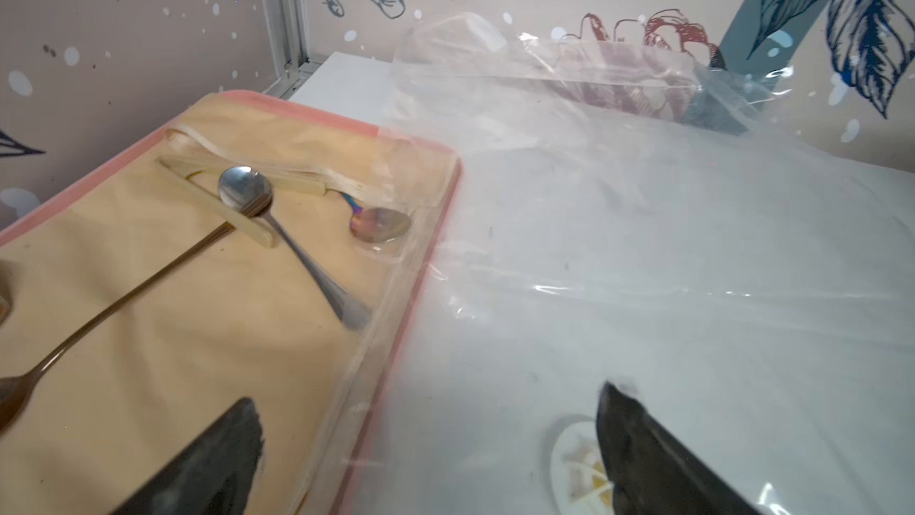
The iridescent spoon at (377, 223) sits 0.279 m from the camera.
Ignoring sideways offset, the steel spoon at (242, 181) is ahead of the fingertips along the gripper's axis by 0.197 m.
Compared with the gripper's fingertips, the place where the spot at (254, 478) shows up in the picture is lower.
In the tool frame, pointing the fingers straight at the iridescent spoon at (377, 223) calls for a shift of 0.041 m to the left and 0.049 m down.
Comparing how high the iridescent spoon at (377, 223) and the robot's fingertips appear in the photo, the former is higher.
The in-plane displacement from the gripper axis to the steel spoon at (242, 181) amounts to 0.147 m to the left and 0.023 m down.
